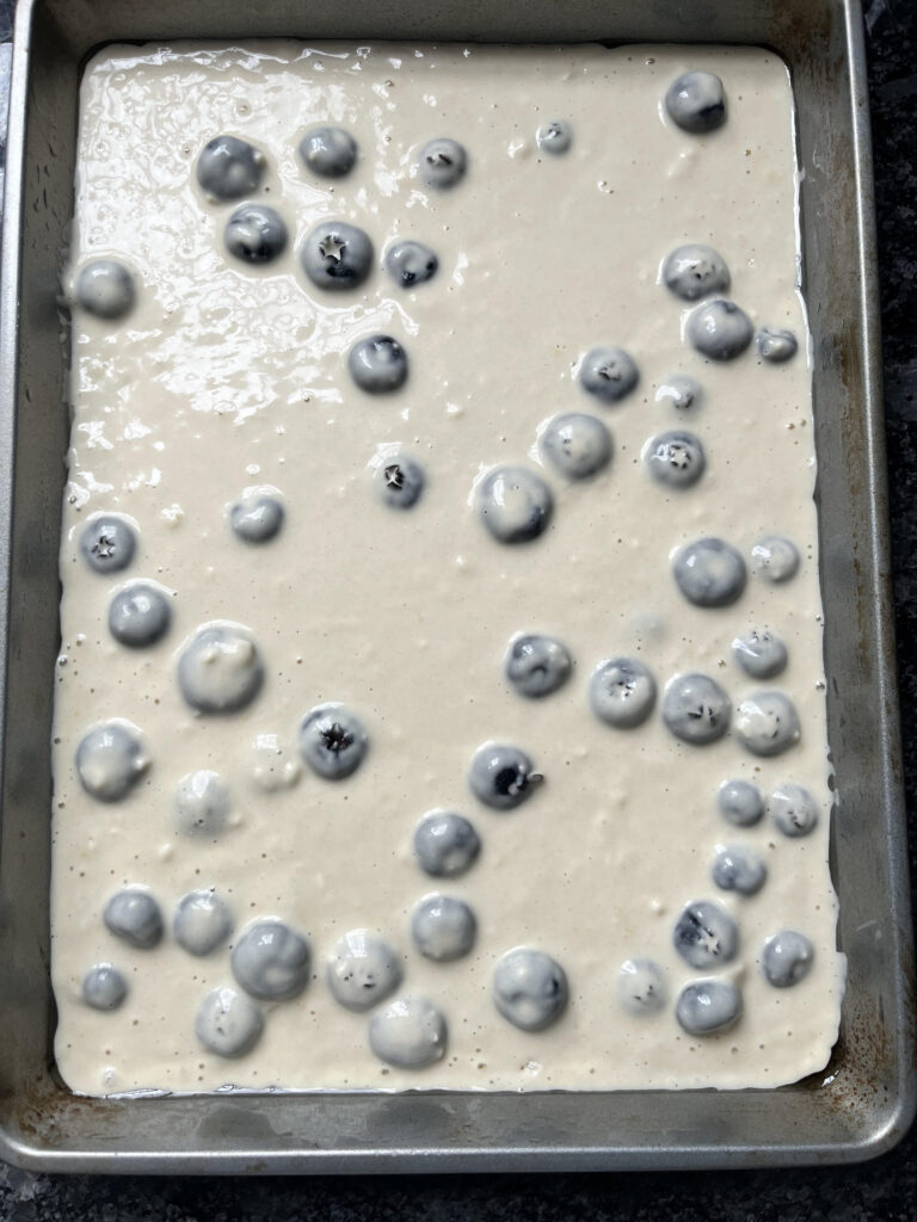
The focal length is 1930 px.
Measured from the camera, the blueberry @ (529,988) is 0.490 metres away.
Straight-line distance, the blueberry @ (529,988) to the spot at (810,8): 0.268 metres.
By my estimate, the spot at (228,906) is 0.496 metres from the camera.
Between the spot at (873,851) and the spot at (342,615), the distance is 0.150 metres.
